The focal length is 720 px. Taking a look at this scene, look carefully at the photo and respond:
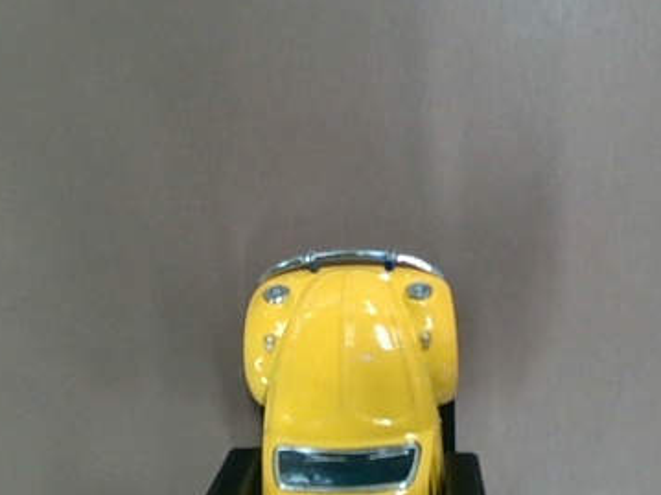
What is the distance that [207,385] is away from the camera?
0.174 metres

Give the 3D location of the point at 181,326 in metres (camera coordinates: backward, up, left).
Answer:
(-0.173, -0.019, 0.035)

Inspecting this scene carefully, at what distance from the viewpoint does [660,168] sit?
15.8cm

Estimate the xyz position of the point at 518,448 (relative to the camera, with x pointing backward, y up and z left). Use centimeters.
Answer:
(-16.8, -4.8, -4.5)

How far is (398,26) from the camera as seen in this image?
0.530 feet

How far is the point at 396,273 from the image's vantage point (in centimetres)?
15.0

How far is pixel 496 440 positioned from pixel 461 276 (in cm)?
4.1

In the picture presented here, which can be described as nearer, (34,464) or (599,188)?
(599,188)

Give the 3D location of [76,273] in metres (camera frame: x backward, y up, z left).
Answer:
(-0.175, -0.006, 0.059)

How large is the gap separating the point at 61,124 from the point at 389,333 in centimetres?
9.2

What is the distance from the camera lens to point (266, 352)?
148mm

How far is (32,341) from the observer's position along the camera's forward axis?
0.178 m

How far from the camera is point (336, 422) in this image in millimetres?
139

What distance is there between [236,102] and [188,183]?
2.2 cm

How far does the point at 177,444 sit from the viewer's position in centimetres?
17.6

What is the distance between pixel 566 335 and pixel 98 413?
11.3cm

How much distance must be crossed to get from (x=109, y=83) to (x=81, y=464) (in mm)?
91

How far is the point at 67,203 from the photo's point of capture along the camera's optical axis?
0.173m
